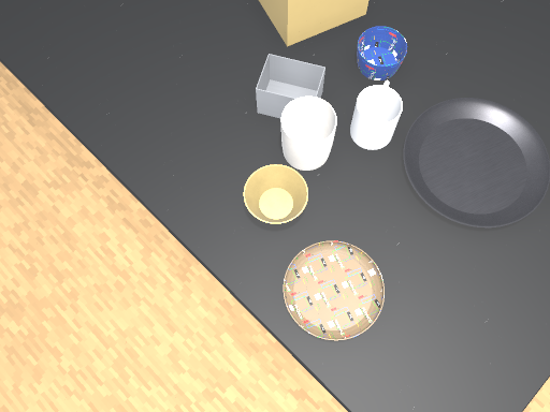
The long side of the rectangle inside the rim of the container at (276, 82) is 4.4 inches.
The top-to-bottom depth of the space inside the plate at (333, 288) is 0.6 inches.
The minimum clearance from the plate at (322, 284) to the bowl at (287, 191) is 2.3 inches.
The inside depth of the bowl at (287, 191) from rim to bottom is 1.9 inches.
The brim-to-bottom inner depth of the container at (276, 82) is 3.2 inches.
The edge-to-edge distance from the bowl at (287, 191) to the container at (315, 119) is 0.9 inches.
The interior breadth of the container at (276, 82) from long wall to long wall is 3.2 inches.
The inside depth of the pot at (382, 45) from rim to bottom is 2.2 inches.
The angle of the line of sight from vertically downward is 22°.
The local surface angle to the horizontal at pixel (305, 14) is 90°.
